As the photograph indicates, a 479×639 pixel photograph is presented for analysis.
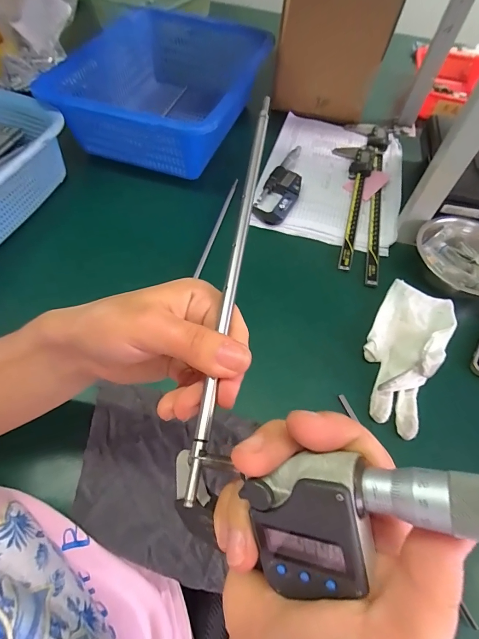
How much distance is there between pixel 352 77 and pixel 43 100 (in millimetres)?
504

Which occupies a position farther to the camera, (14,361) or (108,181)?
(108,181)

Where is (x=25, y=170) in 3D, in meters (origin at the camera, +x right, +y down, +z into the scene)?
(-0.267, -0.185, 0.419)

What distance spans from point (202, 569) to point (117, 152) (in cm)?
53.8

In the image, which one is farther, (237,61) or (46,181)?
(237,61)

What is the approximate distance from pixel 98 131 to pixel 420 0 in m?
1.447

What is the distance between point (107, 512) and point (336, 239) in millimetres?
423

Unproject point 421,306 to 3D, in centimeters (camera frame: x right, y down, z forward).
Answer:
(22.1, -1.6, 40.8)

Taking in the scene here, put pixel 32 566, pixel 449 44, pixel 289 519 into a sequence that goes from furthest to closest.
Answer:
pixel 449 44 > pixel 32 566 > pixel 289 519

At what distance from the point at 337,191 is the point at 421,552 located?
51.9 cm

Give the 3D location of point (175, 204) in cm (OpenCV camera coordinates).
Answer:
(-10.1, -18.1, 53.1)

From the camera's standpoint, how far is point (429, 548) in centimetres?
10.7

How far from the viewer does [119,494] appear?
29.6 centimetres

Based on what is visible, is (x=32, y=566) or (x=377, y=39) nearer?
(x=32, y=566)

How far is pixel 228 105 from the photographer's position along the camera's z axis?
460mm

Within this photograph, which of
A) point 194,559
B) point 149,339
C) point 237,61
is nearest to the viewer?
point 149,339

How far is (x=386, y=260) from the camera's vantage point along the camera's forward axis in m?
0.464

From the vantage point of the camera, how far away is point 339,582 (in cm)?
11.8

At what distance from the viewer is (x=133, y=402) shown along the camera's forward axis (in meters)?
0.343

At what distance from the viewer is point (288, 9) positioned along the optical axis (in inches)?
20.99

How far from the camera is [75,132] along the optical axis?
0.487 meters

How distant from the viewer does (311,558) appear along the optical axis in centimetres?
12.2

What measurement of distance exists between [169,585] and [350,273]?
41.6 cm
